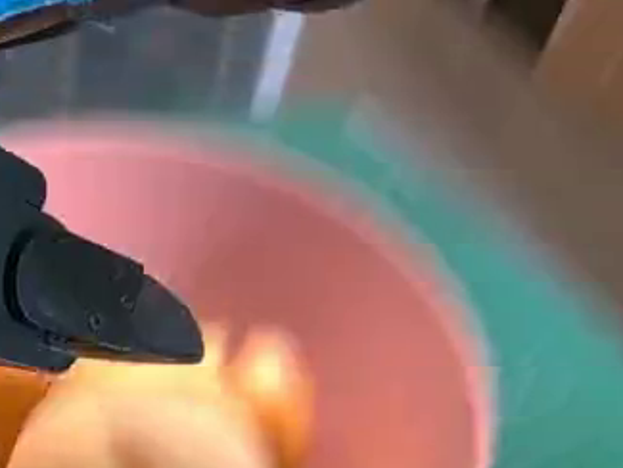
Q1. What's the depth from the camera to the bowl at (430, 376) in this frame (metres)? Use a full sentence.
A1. From the lens, the bowl at (430, 376) is about 0.229 m away.

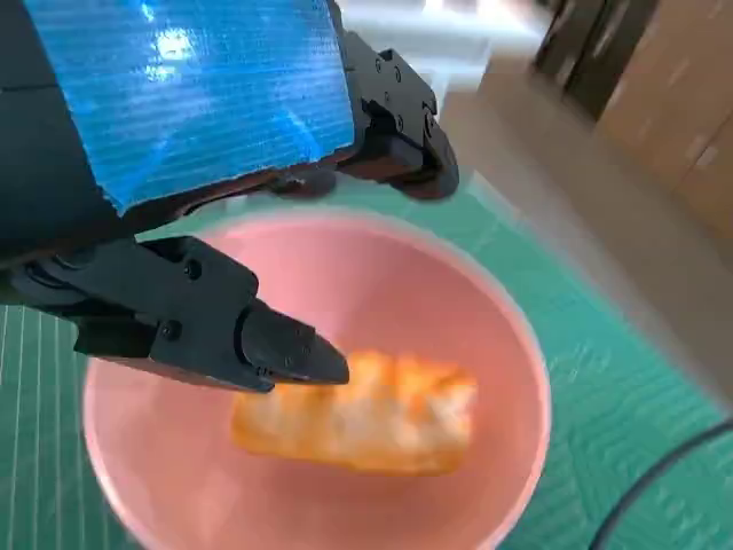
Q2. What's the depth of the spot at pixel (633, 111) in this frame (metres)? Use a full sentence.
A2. From the lens, the spot at pixel (633, 111) is about 2.170 m away.

